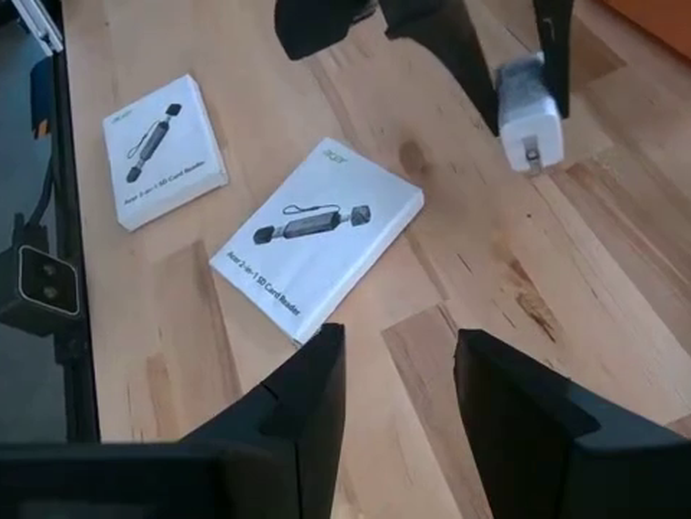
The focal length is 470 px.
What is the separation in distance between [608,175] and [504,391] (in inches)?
9.61

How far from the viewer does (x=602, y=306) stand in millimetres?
239

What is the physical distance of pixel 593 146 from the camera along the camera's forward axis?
0.280 m

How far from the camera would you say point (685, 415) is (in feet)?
0.681

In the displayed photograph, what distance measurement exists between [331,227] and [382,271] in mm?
41

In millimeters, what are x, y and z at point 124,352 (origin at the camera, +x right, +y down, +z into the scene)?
(-144, 61, 310)

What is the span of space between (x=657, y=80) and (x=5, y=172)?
220.1 centimetres

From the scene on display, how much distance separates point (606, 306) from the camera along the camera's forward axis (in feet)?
0.781

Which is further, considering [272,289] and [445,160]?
[445,160]

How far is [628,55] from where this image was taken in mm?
302

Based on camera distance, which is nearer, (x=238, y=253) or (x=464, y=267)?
(x=464, y=267)

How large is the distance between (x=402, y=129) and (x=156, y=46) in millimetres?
281

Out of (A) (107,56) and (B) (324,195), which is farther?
(A) (107,56)

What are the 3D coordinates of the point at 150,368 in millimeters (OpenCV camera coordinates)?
(-123, 69, 299)

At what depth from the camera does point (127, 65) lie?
45.3 cm

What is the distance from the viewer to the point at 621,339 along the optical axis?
0.752 ft

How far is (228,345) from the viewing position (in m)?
0.290

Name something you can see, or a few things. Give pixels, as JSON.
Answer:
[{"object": "held charger", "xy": [524, 123]}]
